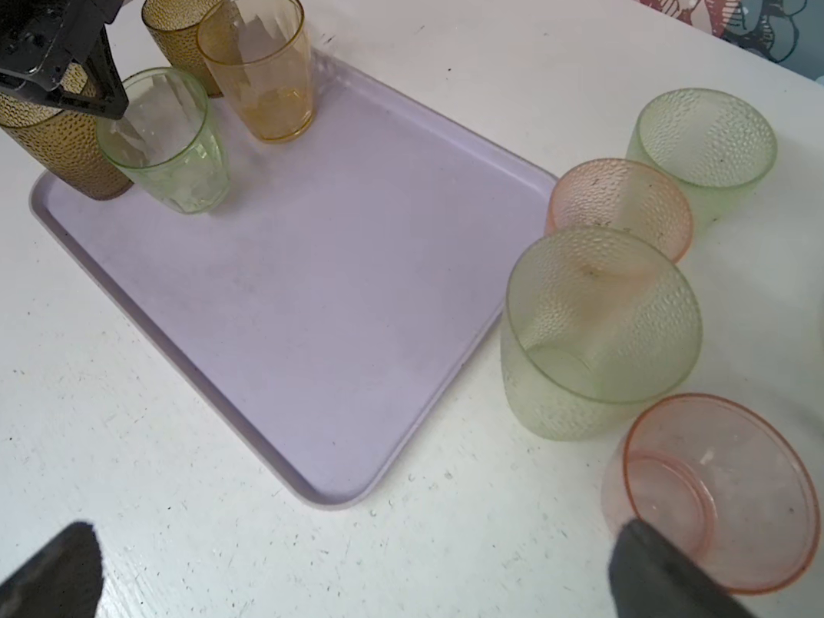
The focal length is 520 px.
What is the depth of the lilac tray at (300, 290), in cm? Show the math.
True span ≈ 27.5 cm
Edges: (174, 364), (440, 115)
Apparent span = √((440 - 174)² + (364 - 115)²) = 364 px
Depth = focal length · true span / apparent span = 520 · 27.5 / 364 = 39.3 cm
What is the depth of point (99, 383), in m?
0.365
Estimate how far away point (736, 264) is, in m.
0.343
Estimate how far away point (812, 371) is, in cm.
30.5
